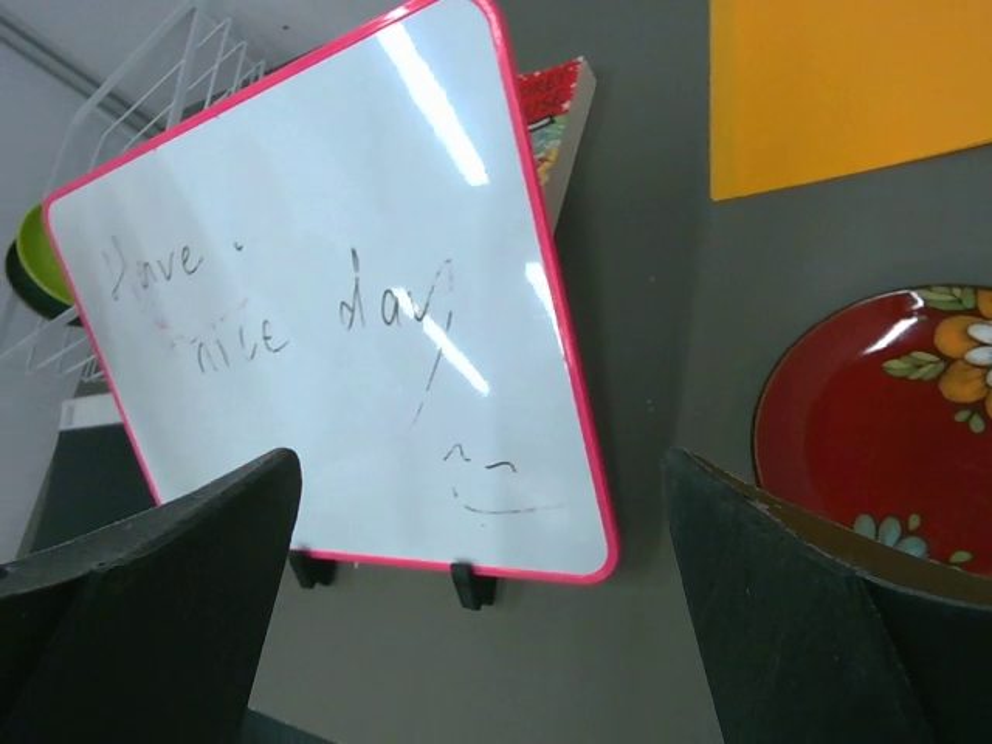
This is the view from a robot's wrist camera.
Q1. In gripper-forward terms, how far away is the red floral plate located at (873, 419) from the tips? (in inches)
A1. ~3.7 inches.

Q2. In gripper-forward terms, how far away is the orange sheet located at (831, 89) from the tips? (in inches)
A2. ~11.6 inches.

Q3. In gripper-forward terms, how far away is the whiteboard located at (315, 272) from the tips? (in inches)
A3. ~7.4 inches.

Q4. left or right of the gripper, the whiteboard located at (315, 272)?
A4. Left.

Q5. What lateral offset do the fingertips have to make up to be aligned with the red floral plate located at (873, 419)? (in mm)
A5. Right: 190 millimetres.

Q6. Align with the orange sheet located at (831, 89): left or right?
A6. Right.

